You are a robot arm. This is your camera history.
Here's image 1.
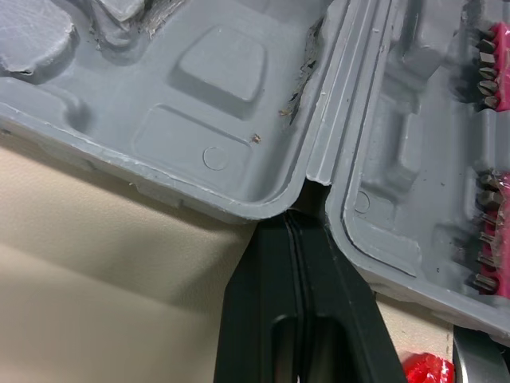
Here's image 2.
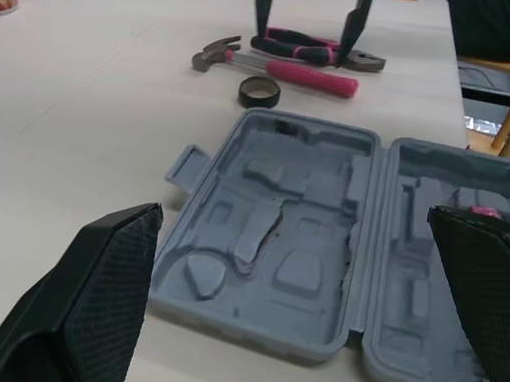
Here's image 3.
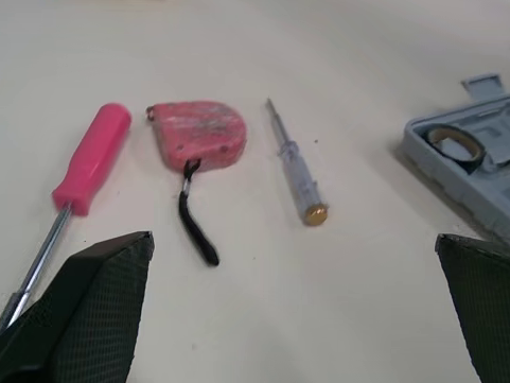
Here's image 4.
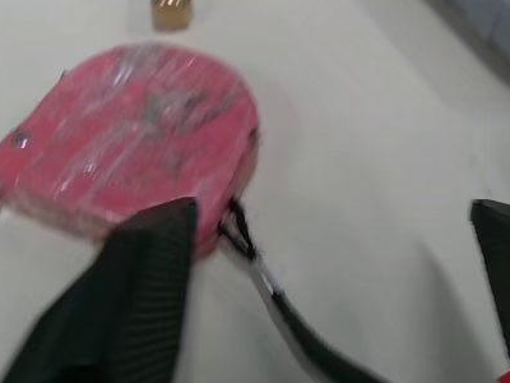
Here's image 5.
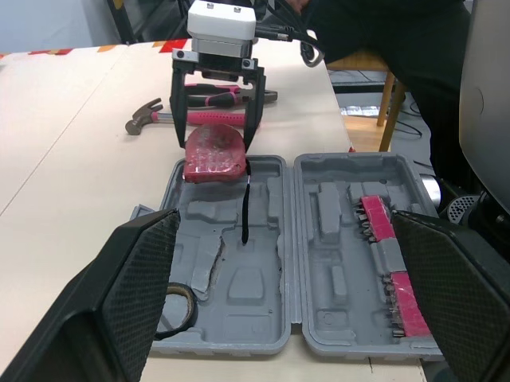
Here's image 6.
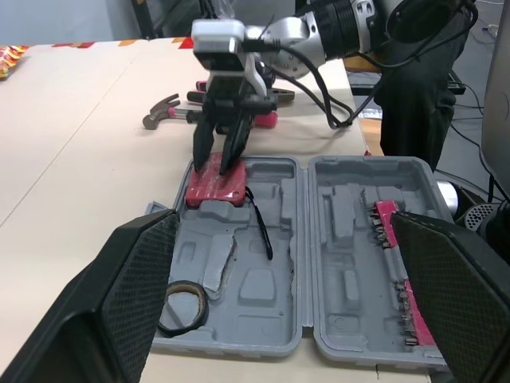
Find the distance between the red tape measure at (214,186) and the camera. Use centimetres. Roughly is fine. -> ~32 centimeters
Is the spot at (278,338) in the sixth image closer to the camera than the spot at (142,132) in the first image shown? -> No
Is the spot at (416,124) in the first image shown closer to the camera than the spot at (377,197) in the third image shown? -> Yes
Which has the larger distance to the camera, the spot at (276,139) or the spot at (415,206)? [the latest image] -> The spot at (276,139)
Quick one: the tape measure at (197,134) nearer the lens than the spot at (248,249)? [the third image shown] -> No
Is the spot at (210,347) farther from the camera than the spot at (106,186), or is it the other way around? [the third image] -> The spot at (106,186)
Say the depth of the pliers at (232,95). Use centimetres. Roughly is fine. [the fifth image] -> ~44 centimeters
